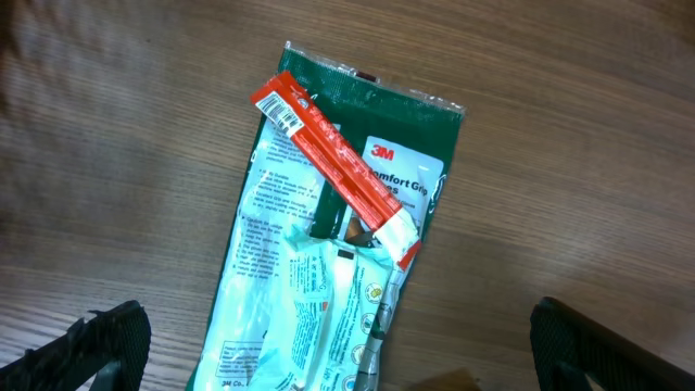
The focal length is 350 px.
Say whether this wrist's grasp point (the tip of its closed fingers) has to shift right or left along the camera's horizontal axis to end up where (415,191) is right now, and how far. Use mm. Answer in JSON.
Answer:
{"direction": "right", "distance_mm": 48}

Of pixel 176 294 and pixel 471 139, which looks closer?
pixel 176 294

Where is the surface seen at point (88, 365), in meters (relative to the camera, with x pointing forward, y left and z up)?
(0.068, 0.051, -0.033)

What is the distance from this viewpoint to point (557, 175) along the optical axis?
0.920ft

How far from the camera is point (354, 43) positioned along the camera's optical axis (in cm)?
26.2

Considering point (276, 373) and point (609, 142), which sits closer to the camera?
point (276, 373)

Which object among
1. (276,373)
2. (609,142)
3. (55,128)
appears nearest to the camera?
(276,373)

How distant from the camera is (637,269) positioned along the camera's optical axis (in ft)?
0.944

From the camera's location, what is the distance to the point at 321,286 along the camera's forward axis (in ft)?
0.704

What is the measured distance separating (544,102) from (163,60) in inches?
11.41

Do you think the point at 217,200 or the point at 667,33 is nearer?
the point at 217,200

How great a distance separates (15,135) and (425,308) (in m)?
0.308

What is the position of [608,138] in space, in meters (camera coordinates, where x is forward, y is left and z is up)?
(0.287, -0.213, 0.047)

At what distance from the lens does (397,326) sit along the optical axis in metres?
0.263

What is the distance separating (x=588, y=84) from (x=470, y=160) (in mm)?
121

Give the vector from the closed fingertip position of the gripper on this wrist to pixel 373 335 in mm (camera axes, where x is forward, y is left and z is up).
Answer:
(141, -17, -60)

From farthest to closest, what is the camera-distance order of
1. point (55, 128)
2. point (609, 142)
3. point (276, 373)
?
point (609, 142) > point (55, 128) > point (276, 373)

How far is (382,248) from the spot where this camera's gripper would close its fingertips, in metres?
0.142

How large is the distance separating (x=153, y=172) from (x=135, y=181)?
14mm

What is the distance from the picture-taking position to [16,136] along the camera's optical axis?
0.233 metres

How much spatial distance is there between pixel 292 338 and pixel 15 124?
0.761 ft

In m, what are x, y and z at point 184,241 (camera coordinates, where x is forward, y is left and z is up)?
(0.245, 0.115, -0.032)

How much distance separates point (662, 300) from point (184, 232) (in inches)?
15.11

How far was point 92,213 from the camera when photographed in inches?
9.36

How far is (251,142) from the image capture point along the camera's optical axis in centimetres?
25.2

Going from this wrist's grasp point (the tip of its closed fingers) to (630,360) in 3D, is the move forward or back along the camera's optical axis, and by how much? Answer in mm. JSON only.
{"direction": "back", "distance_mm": 31}

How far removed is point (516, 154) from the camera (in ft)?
0.907
